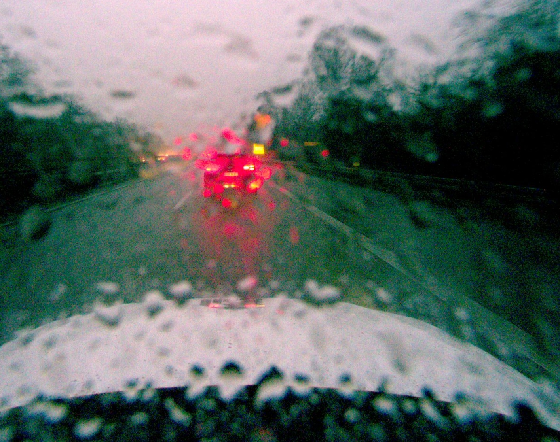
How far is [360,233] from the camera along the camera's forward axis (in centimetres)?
759

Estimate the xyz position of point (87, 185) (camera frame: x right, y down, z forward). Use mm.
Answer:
(-8326, -1465, 15571)

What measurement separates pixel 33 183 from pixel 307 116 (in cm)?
2476

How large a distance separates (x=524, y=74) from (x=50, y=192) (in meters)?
13.6

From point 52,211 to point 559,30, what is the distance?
1222 centimetres

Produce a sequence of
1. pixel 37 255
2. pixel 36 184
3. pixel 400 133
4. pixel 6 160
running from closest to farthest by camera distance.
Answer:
pixel 37 255 → pixel 6 160 → pixel 36 184 → pixel 400 133

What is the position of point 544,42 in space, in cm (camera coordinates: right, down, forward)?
(478, -326, 730)

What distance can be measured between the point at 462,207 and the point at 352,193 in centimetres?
942

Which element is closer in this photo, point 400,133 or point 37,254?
point 37,254

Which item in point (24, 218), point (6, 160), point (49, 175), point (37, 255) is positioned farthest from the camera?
point (49, 175)

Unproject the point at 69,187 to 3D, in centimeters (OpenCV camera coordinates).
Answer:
(-825, -126, 1405)

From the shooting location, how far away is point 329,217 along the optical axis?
934 cm

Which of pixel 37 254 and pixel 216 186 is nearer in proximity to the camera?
pixel 37 254

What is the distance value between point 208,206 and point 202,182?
0.78m

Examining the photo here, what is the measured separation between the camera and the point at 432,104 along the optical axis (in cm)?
6150

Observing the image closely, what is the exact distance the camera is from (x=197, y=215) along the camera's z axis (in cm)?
1167

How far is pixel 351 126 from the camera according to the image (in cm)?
5611

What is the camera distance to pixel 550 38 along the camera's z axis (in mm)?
7175

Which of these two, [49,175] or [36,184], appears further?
[49,175]

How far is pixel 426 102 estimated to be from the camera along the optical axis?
61887 millimetres

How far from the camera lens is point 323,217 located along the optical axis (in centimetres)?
955

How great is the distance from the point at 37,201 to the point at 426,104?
202 ft

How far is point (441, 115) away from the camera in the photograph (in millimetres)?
19945
